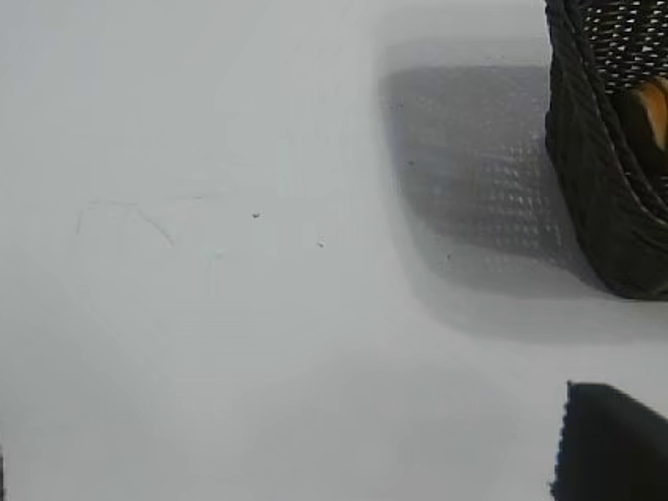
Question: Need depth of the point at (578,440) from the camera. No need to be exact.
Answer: roughly 5 inches

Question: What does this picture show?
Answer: It shows a dark woven basket with something orange-brown inside, at the edge of a plain whitish surface.

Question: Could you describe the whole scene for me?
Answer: A pale, mostly bare surface fills the view, with a few small dark specks and faint scratch-like lines on it. A dark woven basket sits at the upper right, casting a soft shadow to its left, and something orange-brown is partly visible inside it. A dark shape with a jagged edge, probably part of the gripper, pokes in at the lower right.

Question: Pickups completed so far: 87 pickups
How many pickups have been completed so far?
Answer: 87 pickups

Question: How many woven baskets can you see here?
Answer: There is one woven basket.

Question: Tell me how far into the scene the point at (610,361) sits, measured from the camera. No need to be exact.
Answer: roughly 18 inches

